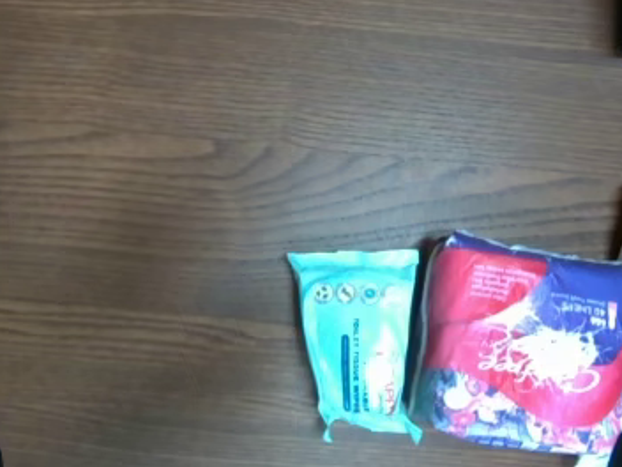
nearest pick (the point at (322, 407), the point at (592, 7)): point at (322, 407)
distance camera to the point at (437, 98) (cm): 41.8
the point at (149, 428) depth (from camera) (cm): 38.8
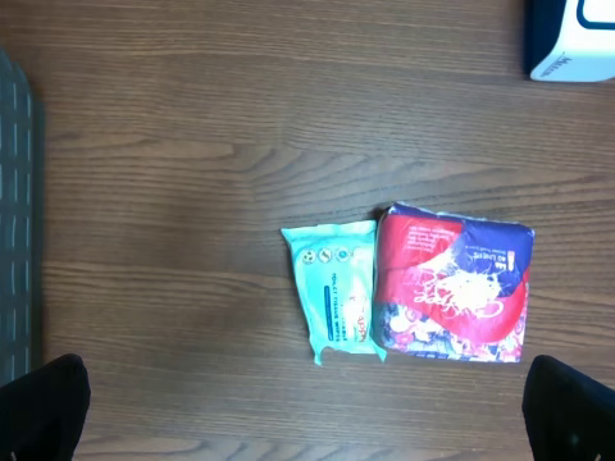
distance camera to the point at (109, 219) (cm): 39.1
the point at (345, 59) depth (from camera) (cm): 40.9
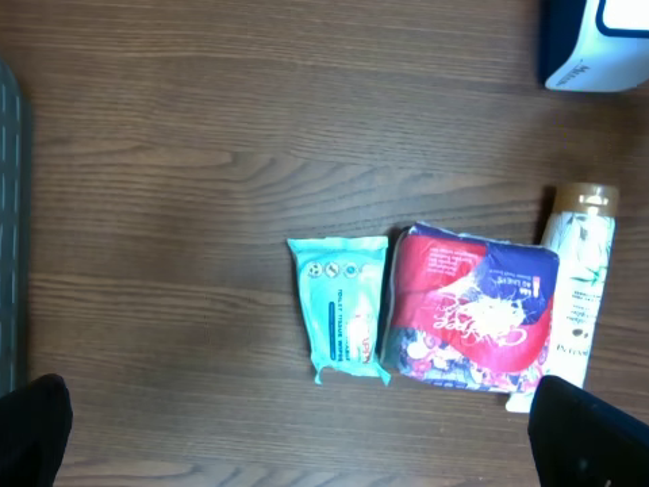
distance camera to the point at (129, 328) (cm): 38.3
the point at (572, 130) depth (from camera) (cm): 43.6
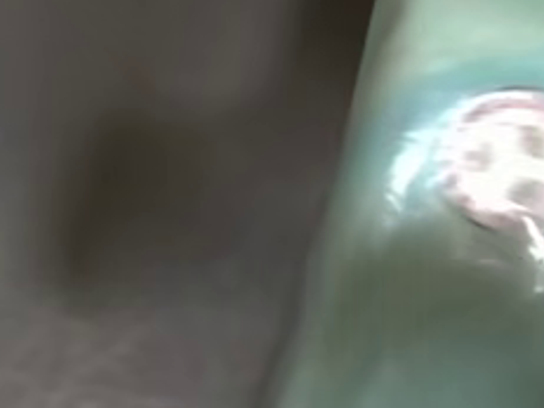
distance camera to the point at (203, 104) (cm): 13.6
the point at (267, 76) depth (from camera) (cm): 13.3
